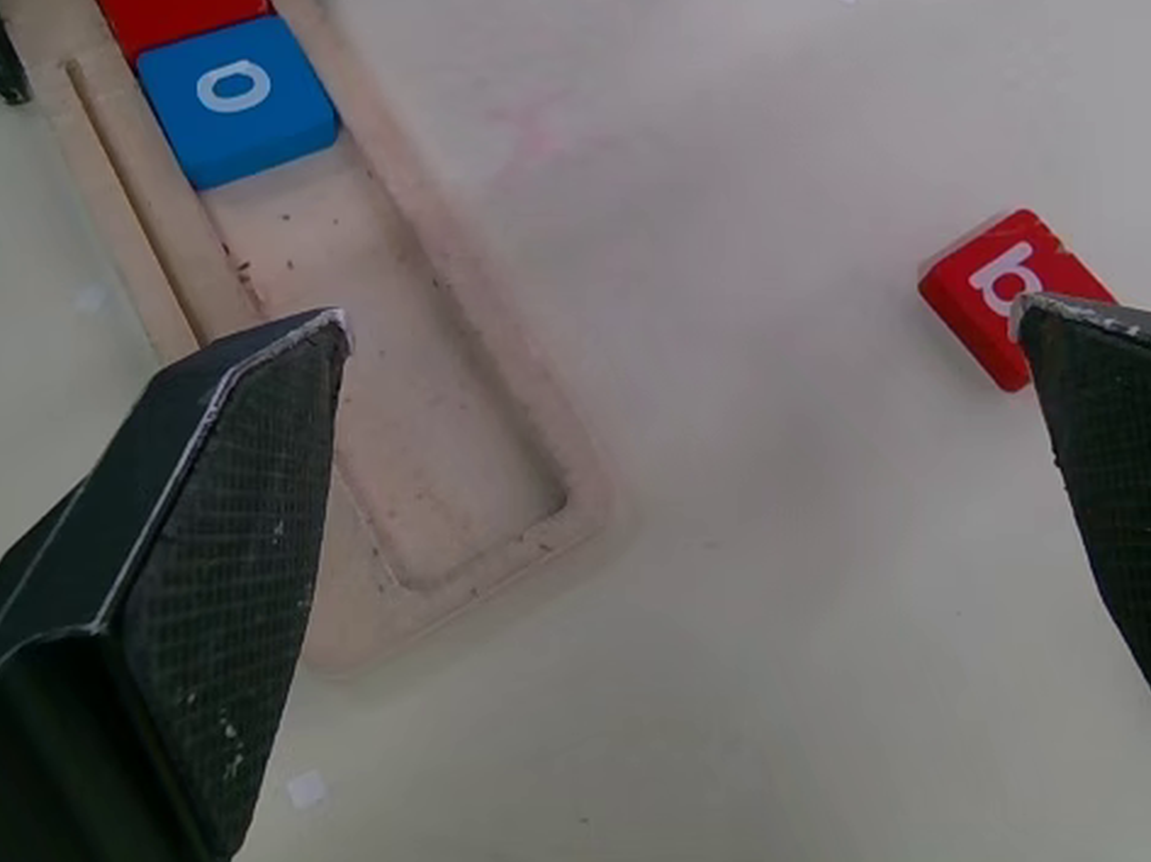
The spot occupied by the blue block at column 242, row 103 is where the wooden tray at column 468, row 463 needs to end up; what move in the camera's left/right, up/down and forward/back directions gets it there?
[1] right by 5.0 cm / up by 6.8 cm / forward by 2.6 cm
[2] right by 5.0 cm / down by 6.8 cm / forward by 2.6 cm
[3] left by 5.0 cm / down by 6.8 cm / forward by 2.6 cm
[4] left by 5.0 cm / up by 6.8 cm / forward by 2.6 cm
4
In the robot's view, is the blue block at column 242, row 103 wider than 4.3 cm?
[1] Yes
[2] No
2
